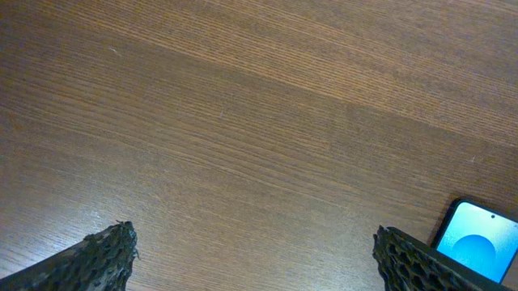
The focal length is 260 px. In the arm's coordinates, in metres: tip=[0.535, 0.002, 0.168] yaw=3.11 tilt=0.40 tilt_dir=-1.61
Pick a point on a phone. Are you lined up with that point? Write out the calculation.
Phone: at (477, 234)
Going straight down, the gripper lands at: (257, 169)
Gap right in the image ≈ 0.224 m
Gap up in the image ≈ -0.064 m
Image right, in the arm's axes = (cos(yaw), sin(yaw)) = (cos(3.11), sin(3.11)) = (-1.000, 0.032)
Image up, in the arm's axes = (-sin(yaw), cos(yaw)) = (-0.032, -1.000)
Move = gap right · image right + gap up · image up = 0.224 · (-1.000, 0.032) + (-0.064) · (-0.032, -1.000) = (-0.222, 0.071) m
Goal = tip + move = (0.535, 0.002) + (-0.222, 0.071) = (0.313, 0.073) m
Distance to move = √((-0.222)² + 0.071²) = 0.233 m
Lined up (within 0.02 m)? 0.233 ≥ 0.02, so no
